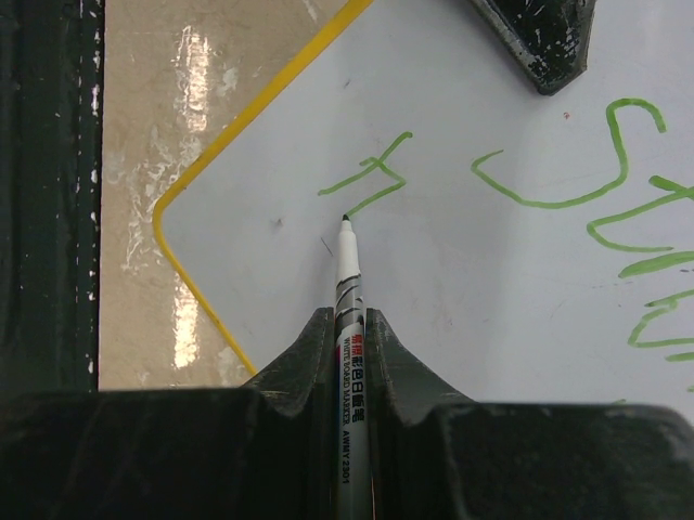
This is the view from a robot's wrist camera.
Question: i need the depth for the small green stroke at 377,164
A: 15.7 cm
B: 8.6 cm
Answer: A

Question: i need the depth for the whiteboard marker at 348,294
A: 25.9 cm
B: 14.5 cm
Answer: B

Question: i need the depth for the surface at 169,424
A: 6.7 cm
B: 1.1 cm
C: 2.0 cm
D: 3.7 cm
Answer: D

Question: i need the depth for the surface at 73,52
A: 24.5 cm
B: 36.0 cm
Answer: A

Question: i need the depth for the surface at 356,216
A: 33.5 cm
B: 17.1 cm
C: 12.2 cm
D: 23.9 cm
Answer: B

Question: i need the depth for the surface at 665,303
A: 1.9 cm
B: 13.0 cm
C: 6.9 cm
D: 3.6 cm
Answer: B

Question: The surface at 548,140 vs the surface at 347,274: is the first one farther from the camera?
A: No
B: Yes
Answer: A

